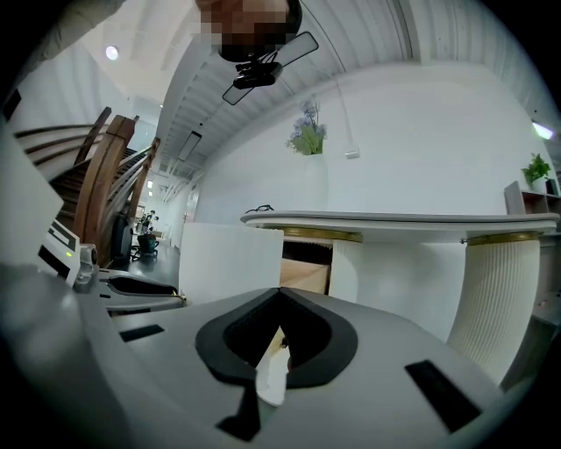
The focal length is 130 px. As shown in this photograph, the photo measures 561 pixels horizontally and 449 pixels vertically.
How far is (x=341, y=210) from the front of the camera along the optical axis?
2.634 feet

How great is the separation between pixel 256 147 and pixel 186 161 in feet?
8.177

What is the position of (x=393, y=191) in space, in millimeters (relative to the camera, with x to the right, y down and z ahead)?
(653, -181, 620)

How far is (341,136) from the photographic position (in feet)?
2.880

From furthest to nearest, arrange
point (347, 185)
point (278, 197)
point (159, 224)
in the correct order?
point (159, 224) → point (278, 197) → point (347, 185)

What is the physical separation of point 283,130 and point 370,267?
1.531 meters

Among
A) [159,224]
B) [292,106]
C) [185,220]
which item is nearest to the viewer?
[292,106]

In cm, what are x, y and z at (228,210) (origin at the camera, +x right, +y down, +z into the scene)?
(-69.0, -16.8, 167.5)

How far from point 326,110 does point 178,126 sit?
2754 millimetres

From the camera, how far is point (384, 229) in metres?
0.235

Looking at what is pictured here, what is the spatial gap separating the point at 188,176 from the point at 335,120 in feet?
14.943

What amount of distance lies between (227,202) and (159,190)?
4.687m

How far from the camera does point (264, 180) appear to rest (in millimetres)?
1331

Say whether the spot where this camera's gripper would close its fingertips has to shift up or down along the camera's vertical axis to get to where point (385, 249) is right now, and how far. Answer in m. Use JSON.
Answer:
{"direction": "down", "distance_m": 0.086}

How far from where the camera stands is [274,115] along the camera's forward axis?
1.503 metres

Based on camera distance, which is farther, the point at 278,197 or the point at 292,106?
the point at 292,106

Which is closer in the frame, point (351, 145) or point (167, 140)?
point (351, 145)

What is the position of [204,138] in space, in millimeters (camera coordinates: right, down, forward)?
(-1607, -1795, 2293)

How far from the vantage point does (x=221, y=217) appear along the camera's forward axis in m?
1.762

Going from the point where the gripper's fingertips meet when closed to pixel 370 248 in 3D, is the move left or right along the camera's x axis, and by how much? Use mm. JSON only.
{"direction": "right", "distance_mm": 488}

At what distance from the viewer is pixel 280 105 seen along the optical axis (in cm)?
147.6

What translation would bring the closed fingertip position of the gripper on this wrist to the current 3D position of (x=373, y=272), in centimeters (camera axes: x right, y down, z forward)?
(49.6, 20.7, 47.8)

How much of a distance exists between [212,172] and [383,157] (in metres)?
2.776

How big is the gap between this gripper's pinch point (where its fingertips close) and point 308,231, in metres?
0.255

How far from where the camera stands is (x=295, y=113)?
1254 millimetres

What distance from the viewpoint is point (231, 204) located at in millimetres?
1650

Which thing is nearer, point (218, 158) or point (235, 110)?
point (235, 110)
